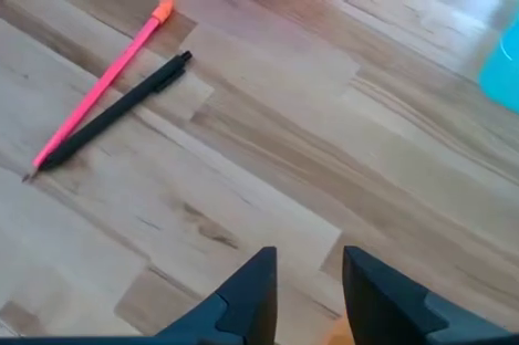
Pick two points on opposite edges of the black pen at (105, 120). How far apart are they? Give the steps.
True size ≈ 15.6 cm
Edges: (28, 179), (190, 56)
Apparent size = √((190 − 28)² + (179 − 56)²) = 203 px
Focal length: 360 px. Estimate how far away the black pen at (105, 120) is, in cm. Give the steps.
Distance = focal length × true size / apparent size = 360 × 15.6 / 203 = 27.7 cm
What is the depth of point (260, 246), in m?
0.254
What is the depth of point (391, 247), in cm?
25.4
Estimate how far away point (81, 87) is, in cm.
28.8
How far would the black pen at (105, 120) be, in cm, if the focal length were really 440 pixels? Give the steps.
Distance = focal length × true size / apparent size = 440 × 15.6 / 203 = 33.8 cm
